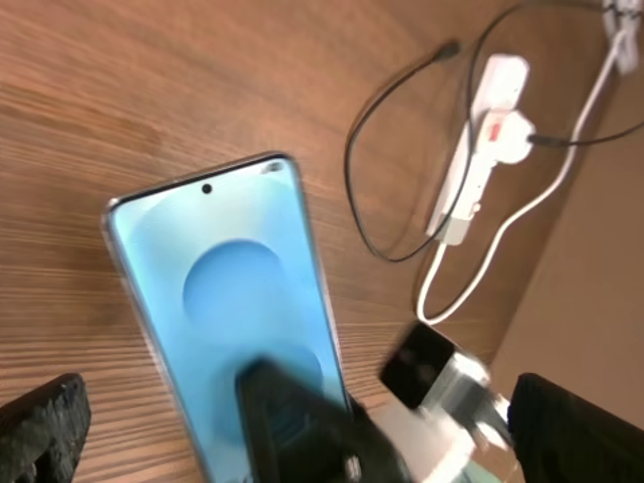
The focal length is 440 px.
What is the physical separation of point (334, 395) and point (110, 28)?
211 mm

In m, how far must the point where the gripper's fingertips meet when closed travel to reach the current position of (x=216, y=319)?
0.08

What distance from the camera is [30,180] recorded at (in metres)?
0.21

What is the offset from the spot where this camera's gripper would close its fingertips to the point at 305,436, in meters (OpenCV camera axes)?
(-0.002, 0.047, 0.084)

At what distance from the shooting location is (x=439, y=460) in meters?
0.21

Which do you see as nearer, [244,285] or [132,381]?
[244,285]

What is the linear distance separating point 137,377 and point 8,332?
93 mm

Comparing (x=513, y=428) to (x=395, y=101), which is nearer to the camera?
(x=513, y=428)

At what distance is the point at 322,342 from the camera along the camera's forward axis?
0.19 m

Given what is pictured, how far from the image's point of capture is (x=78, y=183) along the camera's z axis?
228mm

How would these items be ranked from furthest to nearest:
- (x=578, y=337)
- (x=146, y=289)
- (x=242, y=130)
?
(x=578, y=337)
(x=242, y=130)
(x=146, y=289)

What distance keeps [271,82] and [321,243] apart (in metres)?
0.14

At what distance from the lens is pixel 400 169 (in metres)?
0.42

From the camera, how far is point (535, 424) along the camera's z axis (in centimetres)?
8.8

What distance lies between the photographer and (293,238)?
0.558 feet

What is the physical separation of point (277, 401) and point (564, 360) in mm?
756

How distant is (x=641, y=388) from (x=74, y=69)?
33.74 inches

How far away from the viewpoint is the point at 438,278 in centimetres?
55.7

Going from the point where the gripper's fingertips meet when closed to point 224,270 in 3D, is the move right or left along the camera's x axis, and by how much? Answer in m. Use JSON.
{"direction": "left", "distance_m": 0.031}

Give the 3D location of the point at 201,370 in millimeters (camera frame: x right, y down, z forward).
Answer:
(-46, 50, 165)

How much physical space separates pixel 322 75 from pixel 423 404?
0.23 metres

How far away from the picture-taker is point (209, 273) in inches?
6.24

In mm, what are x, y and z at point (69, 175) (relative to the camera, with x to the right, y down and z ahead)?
(-134, -35, 223)

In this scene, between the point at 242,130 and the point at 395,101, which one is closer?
the point at 242,130

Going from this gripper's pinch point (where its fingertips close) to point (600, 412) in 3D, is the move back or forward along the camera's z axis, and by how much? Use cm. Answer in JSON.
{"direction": "back", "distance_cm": 2.0}

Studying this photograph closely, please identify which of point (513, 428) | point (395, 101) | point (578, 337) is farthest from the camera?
point (578, 337)

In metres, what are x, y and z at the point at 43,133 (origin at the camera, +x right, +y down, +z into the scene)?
(-0.138, -0.054, 0.209)
